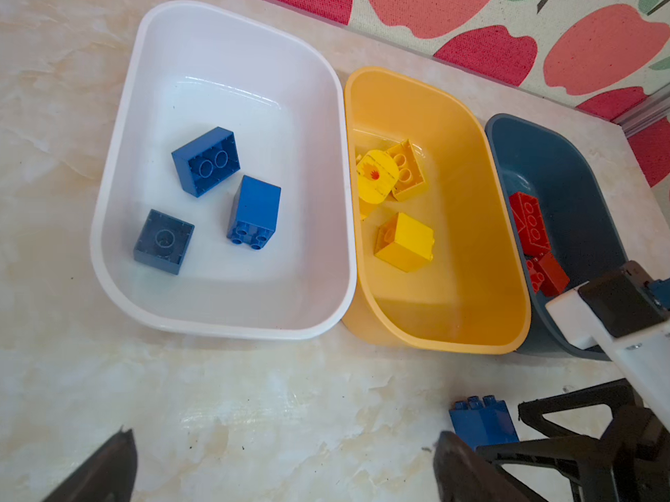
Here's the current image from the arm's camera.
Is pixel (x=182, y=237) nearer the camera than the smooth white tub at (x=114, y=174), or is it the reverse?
The closer one is the smooth white tub at (x=114, y=174).

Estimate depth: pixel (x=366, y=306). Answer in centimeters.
24.0cm, roughly.

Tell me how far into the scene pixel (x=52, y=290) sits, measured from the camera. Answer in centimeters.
Estimated at 20.0cm.

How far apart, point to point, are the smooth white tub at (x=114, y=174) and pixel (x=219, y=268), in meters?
roughly 0.100m

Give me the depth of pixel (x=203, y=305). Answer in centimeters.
The depth is 24.3cm.

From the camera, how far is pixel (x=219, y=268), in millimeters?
About 259mm.

